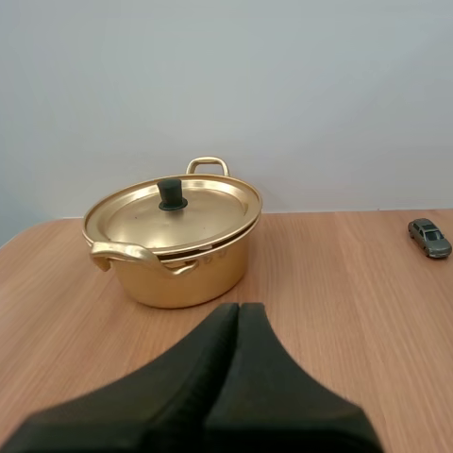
Operator: Would you mind estimating how wide the car at (424, 231) is?
[A] 1.7 centimetres [B] 2.9 centimetres
Robot: B
Operator: Measure the black knob at (171, 188) to the pot at (173, 235), straight line.
[A] 9.0 centimetres [B] 5.3 centimetres [C] 1.8 centimetres [D] 3.1 centimetres
Robot: B
Operator: Say the depth of the pot at (173, 235).
[A] 31.3 centimetres [B] 51.8 centimetres
Robot: A
Operator: Estimate depth: the black knob at (171, 188).
[A] 62.1 centimetres [B] 34.2 centimetres [C] 112.6 centimetres
Robot: B
